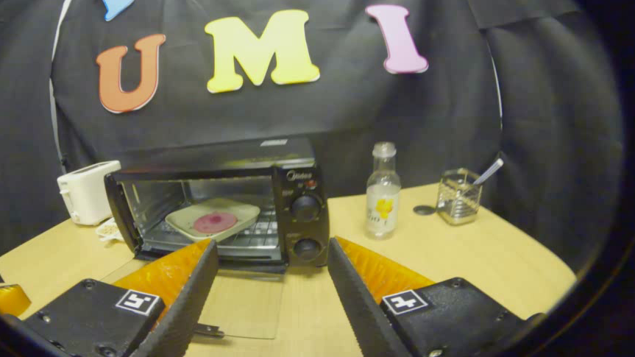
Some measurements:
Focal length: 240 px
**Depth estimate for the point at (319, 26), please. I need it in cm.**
around 62.0 cm

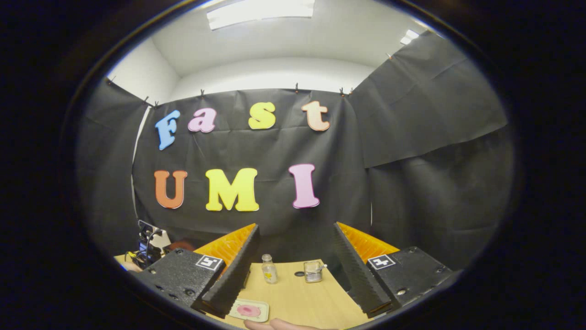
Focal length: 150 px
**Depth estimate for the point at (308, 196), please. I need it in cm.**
around 89.5 cm

